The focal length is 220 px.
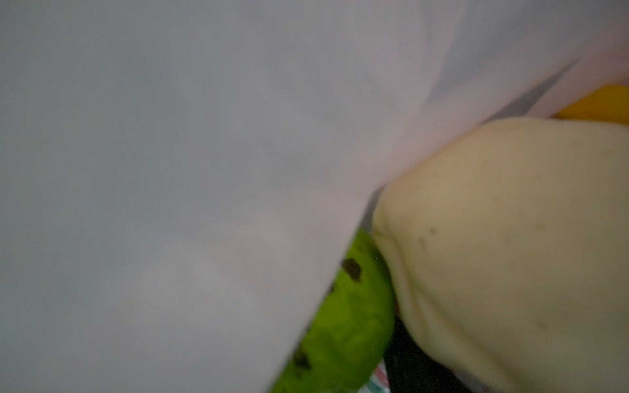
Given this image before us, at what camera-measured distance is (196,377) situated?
0.068 m

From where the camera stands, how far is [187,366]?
0.210ft

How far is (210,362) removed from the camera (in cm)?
7.6

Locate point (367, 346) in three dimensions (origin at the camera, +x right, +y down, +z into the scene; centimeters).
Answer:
(2.0, 4.3, 6.7)

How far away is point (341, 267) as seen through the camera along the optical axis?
0.076m

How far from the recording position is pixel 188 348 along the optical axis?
0.078 metres

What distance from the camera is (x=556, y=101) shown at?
0.289 ft

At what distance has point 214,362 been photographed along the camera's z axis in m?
0.075

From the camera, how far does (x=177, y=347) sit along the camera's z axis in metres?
0.080

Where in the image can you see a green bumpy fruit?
[347, 323]
